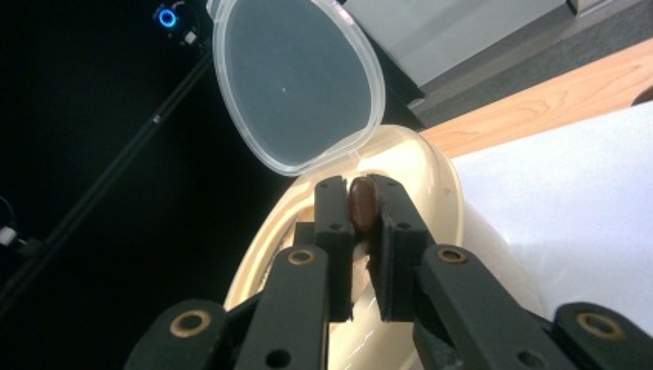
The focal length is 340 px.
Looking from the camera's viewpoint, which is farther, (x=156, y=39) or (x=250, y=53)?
(x=156, y=39)

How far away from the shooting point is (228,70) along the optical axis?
26.6 cm

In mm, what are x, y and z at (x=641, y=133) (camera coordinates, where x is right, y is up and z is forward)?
(231, 37, 243)

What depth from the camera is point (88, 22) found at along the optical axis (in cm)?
109.9

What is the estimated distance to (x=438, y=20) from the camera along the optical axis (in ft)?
5.49

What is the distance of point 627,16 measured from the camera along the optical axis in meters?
1.25

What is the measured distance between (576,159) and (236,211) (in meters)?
1.15

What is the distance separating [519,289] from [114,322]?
1154mm

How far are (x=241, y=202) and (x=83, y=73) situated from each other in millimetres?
661

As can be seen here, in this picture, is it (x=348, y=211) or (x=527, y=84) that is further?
(x=527, y=84)

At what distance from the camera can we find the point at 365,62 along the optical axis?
0.17m

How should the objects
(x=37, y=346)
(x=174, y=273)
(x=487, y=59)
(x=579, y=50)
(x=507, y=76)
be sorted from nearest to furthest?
(x=37, y=346)
(x=174, y=273)
(x=579, y=50)
(x=507, y=76)
(x=487, y=59)

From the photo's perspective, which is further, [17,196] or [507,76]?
[507,76]

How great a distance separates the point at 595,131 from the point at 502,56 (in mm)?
1704

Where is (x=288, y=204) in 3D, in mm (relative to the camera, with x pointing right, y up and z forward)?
(-32, -17, 287)

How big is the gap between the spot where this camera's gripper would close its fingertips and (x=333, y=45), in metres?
0.11

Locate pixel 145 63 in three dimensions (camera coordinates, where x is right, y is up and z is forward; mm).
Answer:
(-644, 430, 1188)

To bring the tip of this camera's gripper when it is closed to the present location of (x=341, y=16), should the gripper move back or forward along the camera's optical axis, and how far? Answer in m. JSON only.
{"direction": "forward", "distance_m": 0.055}

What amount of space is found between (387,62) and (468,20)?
1.499ft

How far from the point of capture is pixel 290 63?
21.8 centimetres

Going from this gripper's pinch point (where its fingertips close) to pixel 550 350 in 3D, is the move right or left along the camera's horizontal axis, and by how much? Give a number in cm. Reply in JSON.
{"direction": "right", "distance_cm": 2.3}

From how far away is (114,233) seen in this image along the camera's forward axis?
3.404ft

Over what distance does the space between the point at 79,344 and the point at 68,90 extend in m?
0.76

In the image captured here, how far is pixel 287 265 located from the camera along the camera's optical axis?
6.9 cm

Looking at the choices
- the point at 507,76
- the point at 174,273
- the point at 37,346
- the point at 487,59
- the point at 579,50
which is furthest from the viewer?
the point at 487,59

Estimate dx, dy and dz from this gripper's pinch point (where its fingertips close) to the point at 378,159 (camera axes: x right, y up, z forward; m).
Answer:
(0.022, 0.021, 0.089)

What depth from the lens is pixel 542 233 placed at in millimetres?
257
